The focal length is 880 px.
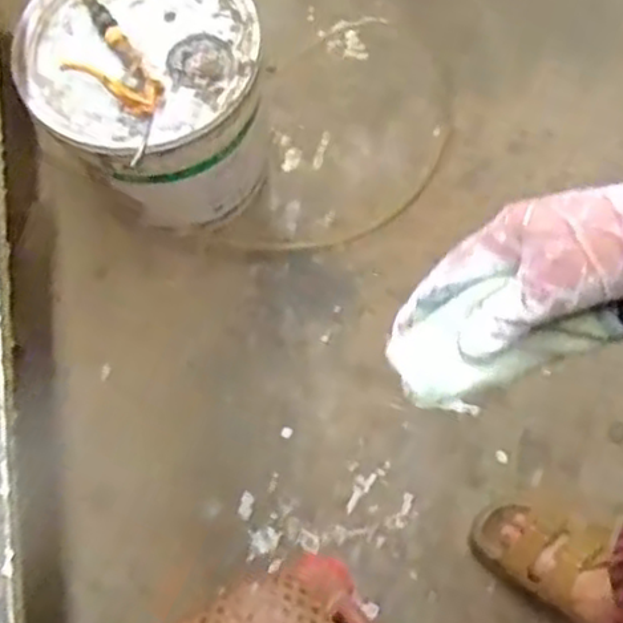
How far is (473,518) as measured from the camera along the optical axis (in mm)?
1165

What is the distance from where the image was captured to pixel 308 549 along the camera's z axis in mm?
1151

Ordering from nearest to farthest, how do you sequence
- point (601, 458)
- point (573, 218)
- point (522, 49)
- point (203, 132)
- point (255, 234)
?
point (573, 218), point (203, 132), point (601, 458), point (255, 234), point (522, 49)

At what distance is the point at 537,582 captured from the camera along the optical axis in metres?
1.061

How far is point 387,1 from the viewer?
144.3 cm

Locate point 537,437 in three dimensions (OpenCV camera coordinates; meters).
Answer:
(0.307, 0.171, 1.180)

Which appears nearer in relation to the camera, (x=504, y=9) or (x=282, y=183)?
(x=282, y=183)

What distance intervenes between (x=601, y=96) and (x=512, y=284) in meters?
0.987

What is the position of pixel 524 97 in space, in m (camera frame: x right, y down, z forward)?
(0.316, -0.317, 1.294)

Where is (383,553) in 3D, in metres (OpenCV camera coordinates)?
(0.096, 0.322, 1.164)

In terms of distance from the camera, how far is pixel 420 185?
1.275 metres

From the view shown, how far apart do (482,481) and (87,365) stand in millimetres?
555

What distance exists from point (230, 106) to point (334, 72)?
411 mm

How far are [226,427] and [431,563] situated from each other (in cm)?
33.2

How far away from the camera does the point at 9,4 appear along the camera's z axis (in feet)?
5.050

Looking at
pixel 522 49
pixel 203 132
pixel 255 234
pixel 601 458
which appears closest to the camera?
pixel 203 132

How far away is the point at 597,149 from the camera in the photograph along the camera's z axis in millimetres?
1222

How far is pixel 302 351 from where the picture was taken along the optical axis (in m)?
1.240

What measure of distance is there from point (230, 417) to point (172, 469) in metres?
0.105

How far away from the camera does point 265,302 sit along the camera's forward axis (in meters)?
1.265

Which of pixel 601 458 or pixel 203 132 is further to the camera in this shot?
pixel 601 458

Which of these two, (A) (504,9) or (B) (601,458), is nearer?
(B) (601,458)

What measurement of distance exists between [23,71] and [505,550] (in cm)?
84.6
